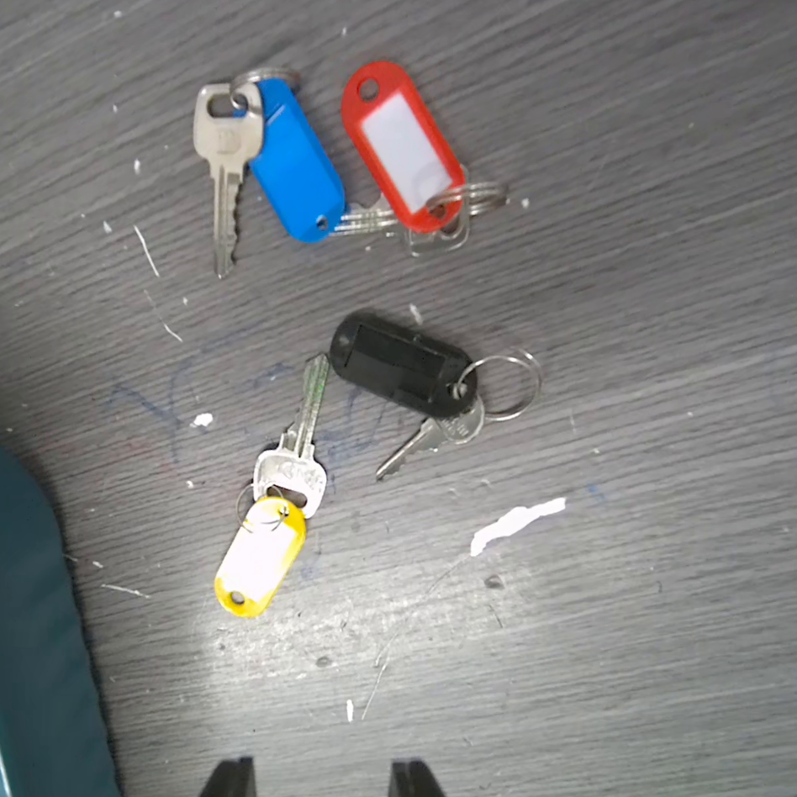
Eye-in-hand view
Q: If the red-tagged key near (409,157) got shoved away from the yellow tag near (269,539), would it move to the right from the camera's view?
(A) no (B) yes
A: (B) yes
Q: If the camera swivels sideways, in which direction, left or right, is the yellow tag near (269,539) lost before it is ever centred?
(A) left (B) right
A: (B) right
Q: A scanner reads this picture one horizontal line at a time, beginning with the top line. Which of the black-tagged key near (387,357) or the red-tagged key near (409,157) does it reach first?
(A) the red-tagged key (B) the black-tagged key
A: (A) the red-tagged key
